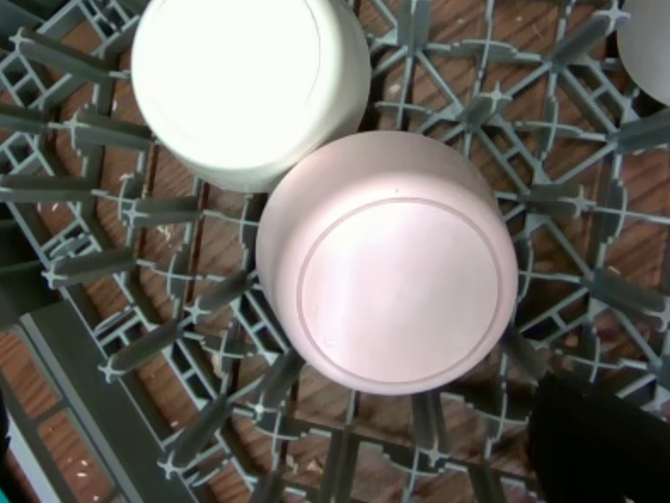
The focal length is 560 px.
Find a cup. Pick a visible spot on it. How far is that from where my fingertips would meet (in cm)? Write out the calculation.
Where the fingertips would meet: pixel (264, 396), depth ≈ 9.5 cm
Cup: pixel (386, 261), depth ≈ 21.7 cm
Forward = object depth - fingertip depth = 21.7 - 9.5 = 12.2 cm
Right of the fingertips ≈ 4.7 cm
Down from the fingertips ≈ -0.8 cm
Distance = √(forward² + right² + down²) = √(12.2² + 4.7² + (-0.8)²) = 13.1 cm
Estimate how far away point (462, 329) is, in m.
0.219
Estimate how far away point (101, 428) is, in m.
0.299
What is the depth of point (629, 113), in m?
0.278
